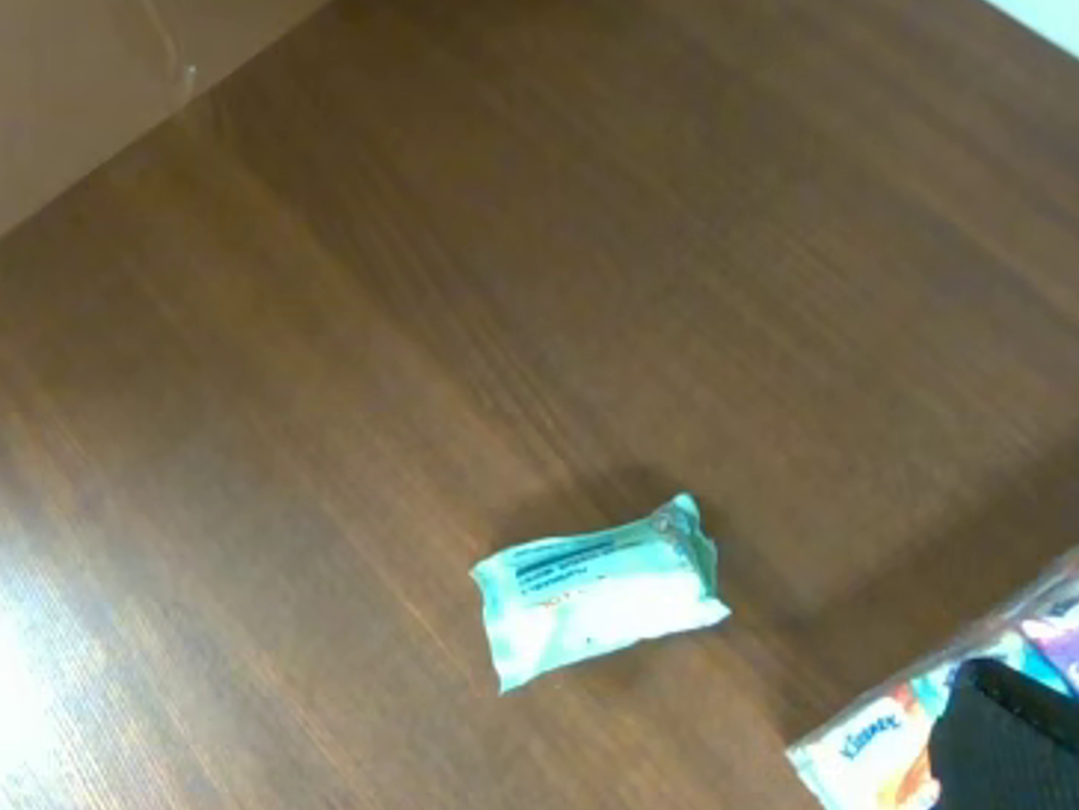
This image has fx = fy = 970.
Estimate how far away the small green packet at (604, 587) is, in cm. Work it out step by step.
Physical size ~ 11.6 cm
Edge pixels: (488, 626), (716, 551)
Apparent size = sqrt((716 - 488)**2 + (626 - 551)**2) = 240 px
Depth = focal length * physical size / apparent size = 970 * 11.6 / 240 = 46.9 cm
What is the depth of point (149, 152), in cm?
63.5
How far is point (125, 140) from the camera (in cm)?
63.7
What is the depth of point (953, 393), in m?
0.51
